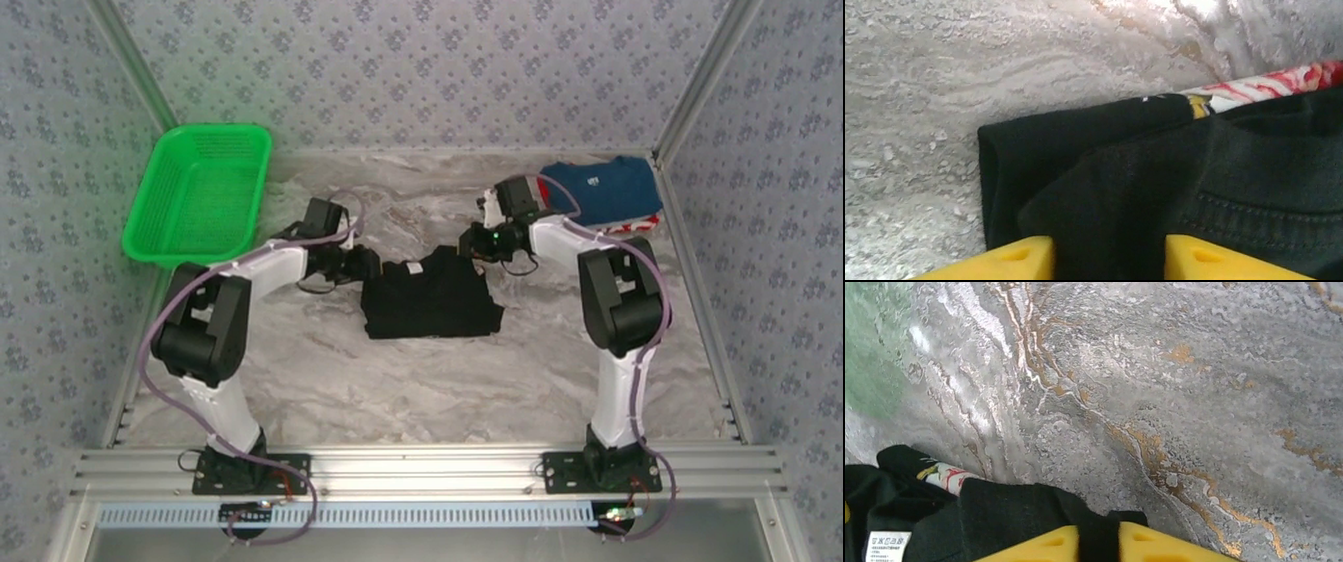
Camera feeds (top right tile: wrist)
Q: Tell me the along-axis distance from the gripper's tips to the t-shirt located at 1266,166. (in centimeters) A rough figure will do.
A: Roughly 2 cm.
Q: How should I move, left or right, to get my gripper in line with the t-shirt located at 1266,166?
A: Right.
